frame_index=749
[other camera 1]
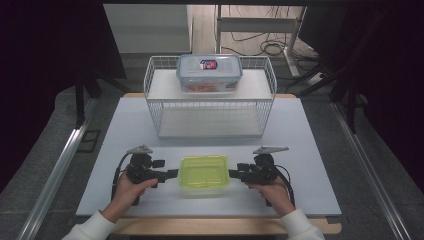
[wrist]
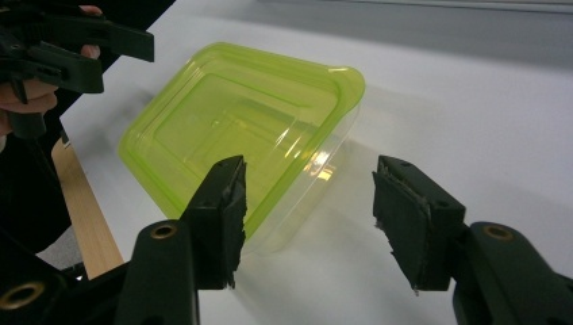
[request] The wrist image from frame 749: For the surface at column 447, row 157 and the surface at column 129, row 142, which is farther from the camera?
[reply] the surface at column 129, row 142
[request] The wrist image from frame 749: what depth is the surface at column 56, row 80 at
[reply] 191 mm
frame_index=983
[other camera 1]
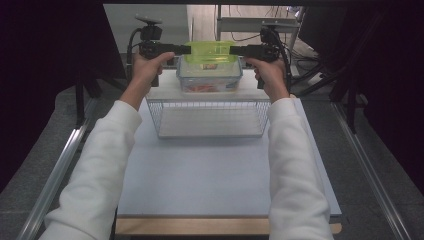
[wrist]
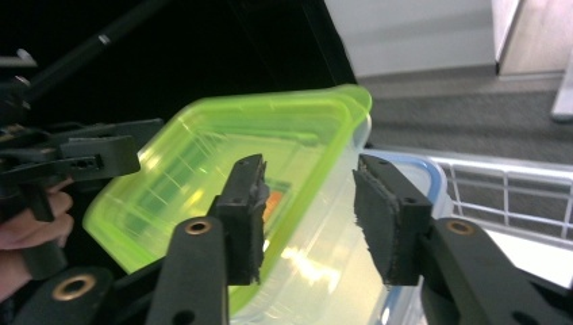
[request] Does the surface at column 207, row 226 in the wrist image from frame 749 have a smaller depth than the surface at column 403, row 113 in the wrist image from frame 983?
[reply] yes
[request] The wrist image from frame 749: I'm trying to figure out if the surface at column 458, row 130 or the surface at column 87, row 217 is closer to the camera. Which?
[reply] the surface at column 458, row 130
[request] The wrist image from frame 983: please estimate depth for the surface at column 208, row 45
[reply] 1205 mm
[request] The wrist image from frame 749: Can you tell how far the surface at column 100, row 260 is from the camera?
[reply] 253 mm
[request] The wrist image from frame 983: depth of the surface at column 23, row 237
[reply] 217 mm
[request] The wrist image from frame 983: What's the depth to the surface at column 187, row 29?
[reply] 1129 mm
